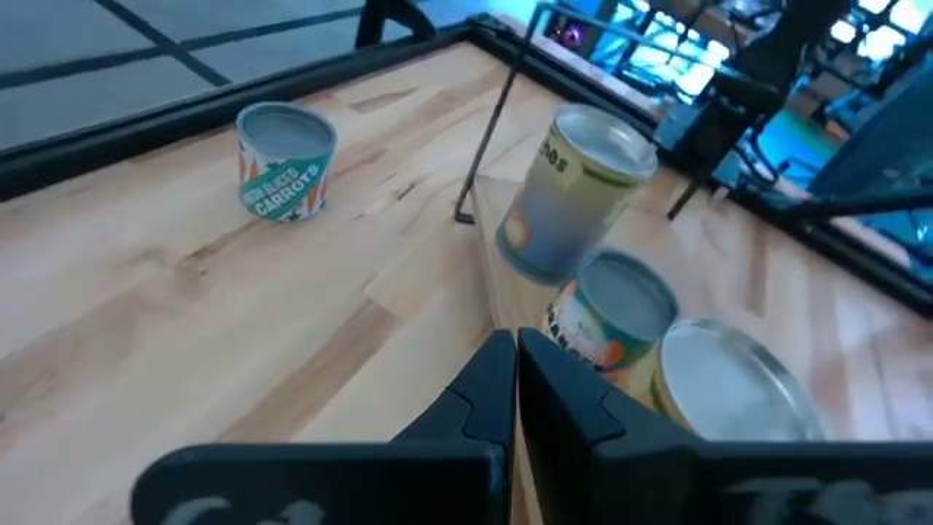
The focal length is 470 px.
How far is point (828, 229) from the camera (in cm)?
62.9
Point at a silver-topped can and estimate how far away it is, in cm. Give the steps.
Pixel: (286, 133)
Edges: (286, 104), (286, 220)
Apparent size = 220 - 104 = 116 px
Real size ≈ 8.4 cm
Depth = focal length × real size / apparent size = 470 × 8.4 / 116 = 34.0 cm
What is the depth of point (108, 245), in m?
0.28
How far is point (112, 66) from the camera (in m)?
1.70
